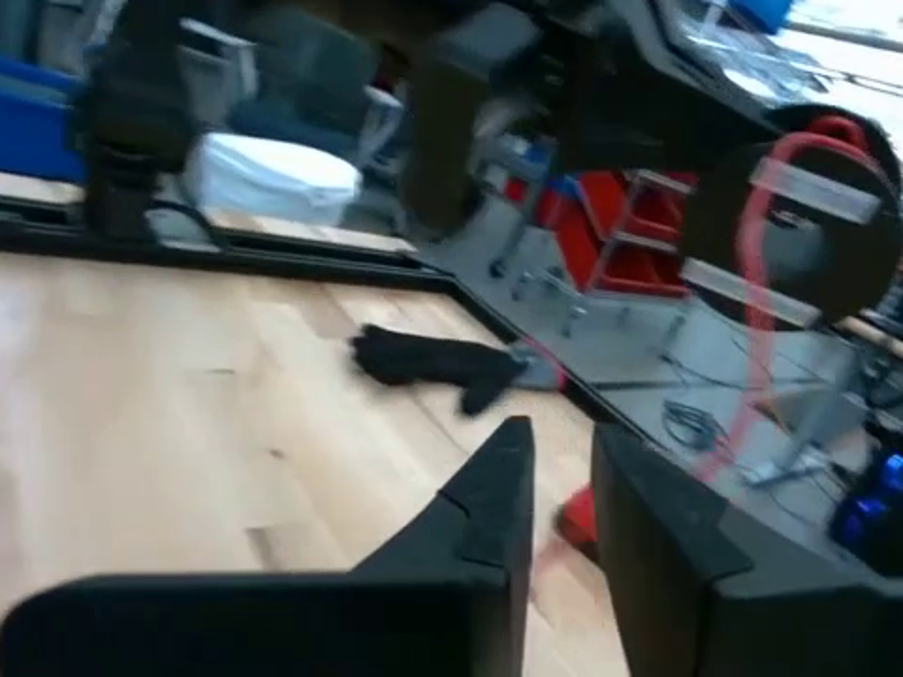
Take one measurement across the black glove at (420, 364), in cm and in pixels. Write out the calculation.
Physical size ≈ 14.5 cm
Edges: (353, 346), (507, 388)
Size in the image = √((507 - 353)² + (388 - 346)²) = 160 px
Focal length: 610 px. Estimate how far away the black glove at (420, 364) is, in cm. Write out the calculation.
Depth = focal length × physical size / size in the image = 610 × 14.5 / 160 = 55.3 cm
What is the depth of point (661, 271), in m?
3.62
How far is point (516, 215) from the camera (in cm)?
363.2
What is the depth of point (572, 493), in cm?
47.0
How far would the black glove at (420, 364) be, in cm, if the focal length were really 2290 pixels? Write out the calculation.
Depth = focal length × physical size / size in the image = 2290 × 14.5 / 160 = 207.5 cm
